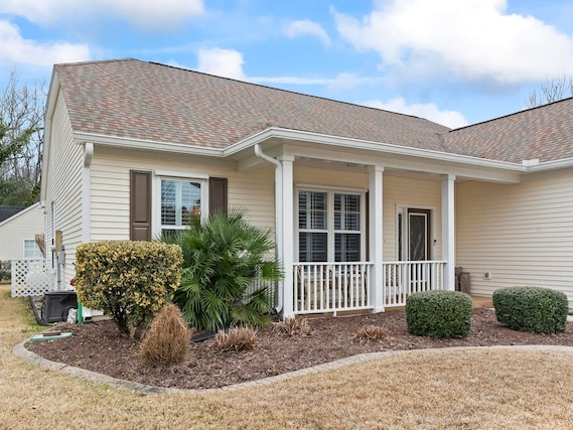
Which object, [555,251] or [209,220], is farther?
[555,251]

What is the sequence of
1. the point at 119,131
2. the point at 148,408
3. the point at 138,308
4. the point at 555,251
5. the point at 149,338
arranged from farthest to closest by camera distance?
the point at 555,251 → the point at 119,131 → the point at 138,308 → the point at 149,338 → the point at 148,408

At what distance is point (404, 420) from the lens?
3.49 metres

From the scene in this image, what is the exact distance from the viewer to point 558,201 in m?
9.54

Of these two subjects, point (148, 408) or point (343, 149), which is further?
point (343, 149)

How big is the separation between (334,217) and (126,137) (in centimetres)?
450

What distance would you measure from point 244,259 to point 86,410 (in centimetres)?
337

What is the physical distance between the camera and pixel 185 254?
672cm

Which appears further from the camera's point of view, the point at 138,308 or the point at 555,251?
the point at 555,251

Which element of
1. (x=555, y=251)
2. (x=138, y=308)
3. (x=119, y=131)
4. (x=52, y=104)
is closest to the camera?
(x=138, y=308)

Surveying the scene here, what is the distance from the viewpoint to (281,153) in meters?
7.23

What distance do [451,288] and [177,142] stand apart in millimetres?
5839

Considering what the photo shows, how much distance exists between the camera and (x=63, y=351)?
5.51m

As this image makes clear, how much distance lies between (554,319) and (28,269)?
41.1 ft

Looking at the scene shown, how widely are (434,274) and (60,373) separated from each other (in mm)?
6834

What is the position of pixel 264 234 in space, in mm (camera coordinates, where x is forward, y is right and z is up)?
(7528, -361, -310)

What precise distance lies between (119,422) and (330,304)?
526cm

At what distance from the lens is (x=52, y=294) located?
796 cm

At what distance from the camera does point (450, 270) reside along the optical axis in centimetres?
911

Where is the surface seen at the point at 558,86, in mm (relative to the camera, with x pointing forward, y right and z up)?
(25552, 14713, 6982)

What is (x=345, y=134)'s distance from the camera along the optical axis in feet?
34.9

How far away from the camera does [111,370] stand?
4.76 metres

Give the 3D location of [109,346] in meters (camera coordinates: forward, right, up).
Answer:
(5.77, -2.23, -1.66)
